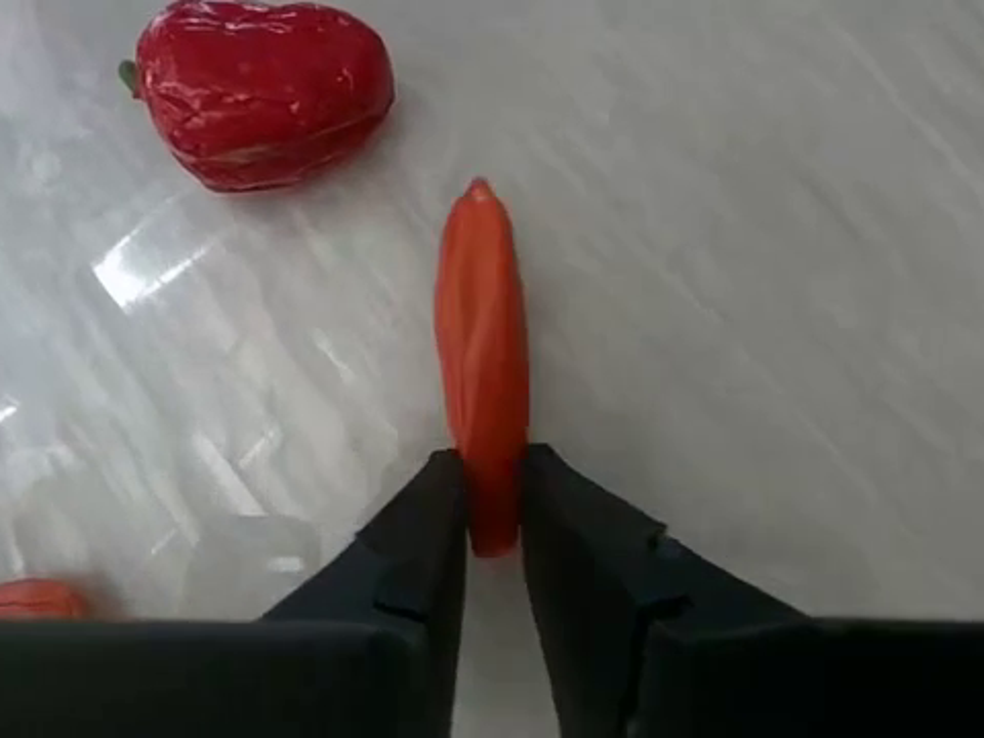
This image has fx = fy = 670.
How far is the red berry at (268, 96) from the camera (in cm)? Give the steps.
Physical size ≈ 3.9 cm
Endpoints: (134, 96), (394, 96)
Size in pixels = 394 − 134 = 260 px
Depth = focal length × physical size ÷ size in pixels = 670 × 3.9 ÷ 260 = 10.1 cm
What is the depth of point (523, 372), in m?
0.100
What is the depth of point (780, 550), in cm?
10.0
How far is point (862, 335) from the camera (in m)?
0.104
